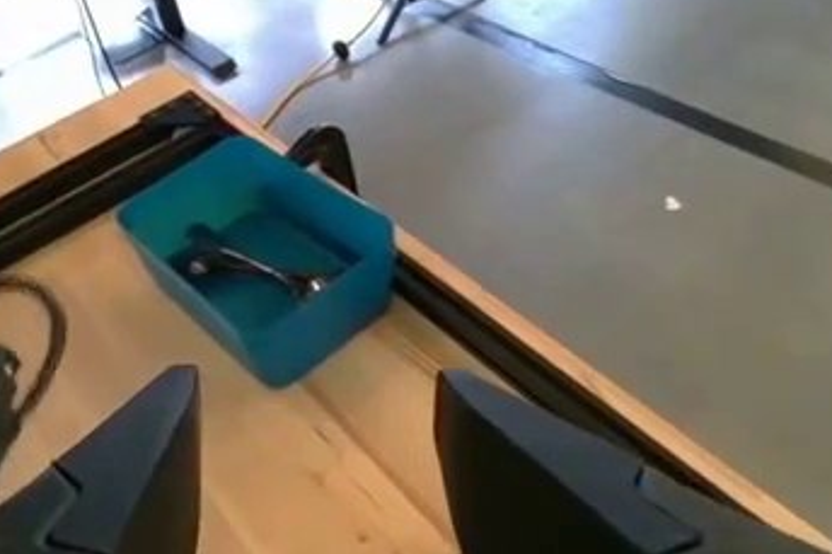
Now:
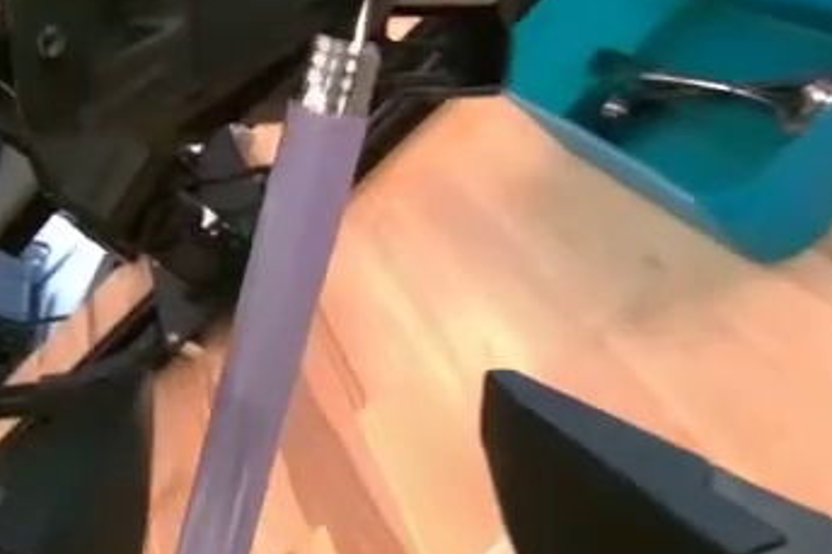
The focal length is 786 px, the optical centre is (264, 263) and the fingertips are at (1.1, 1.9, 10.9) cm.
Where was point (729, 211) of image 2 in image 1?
[255, 346]
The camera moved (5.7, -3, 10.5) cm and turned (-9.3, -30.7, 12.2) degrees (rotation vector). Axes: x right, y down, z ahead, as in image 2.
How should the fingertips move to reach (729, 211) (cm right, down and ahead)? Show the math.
Match in image 1: (255, 346)
Lens distortion: small
Corrected for the turn = (255, 346) rotated by (9.3, 30.7, -12.2) degrees = (722, 168)
Parallax in y = 168 - 211 = -43 px
Pixels from centre = 168 - 263 = -95 px
Depth = (focal length · move down - pixels from centre · move ahead) / parallax = (786 · (-3) - (-95) · 10.5) / (-43) = (-2358 - (-997.5)) / (-43) = -1360.5 / (-43) = 31.6 cm
Right of the camera = (x - centre x) · depth / focal length = (729 - 264) · 31.6 / 786 = 18.7 cm
Down from the camera = (y - centre y) · depth / focal length = (211 - 263) · 31.6 / 786 = -2.1 cm
From the fingertips = (right, down, depth) - fingertips = (18.7, -2.1, 31.6) - (1.1, 1.9, 10.9) = (17.6, -4.0, 20.7) cm
Between the fingers? no
